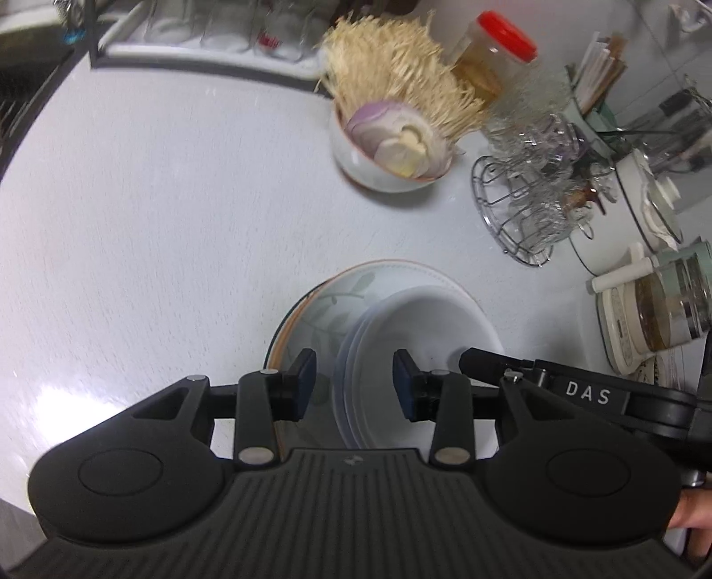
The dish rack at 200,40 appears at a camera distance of 0.286 m.
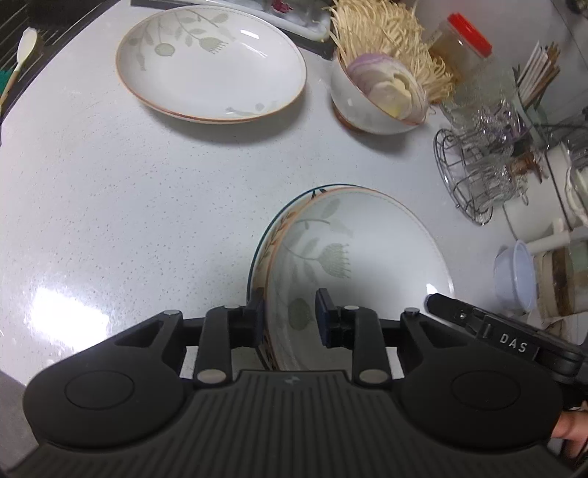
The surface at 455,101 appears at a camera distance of 0.392 m.
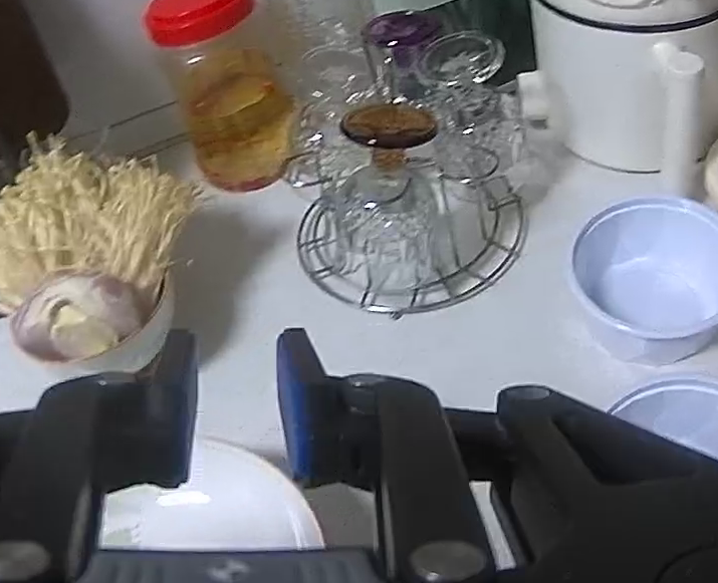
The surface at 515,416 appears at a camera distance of 0.093 m.
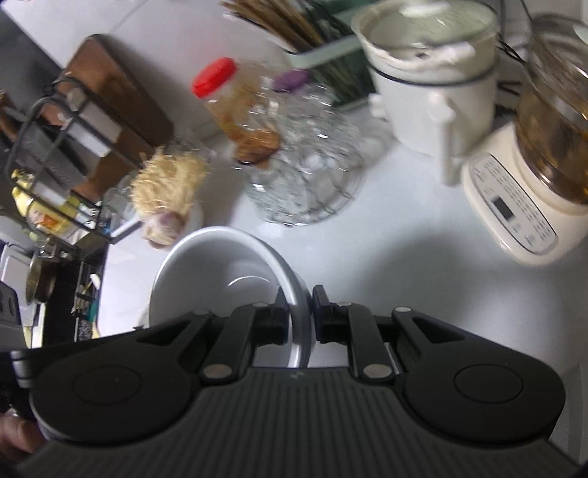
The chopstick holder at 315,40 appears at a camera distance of 0.345 m.
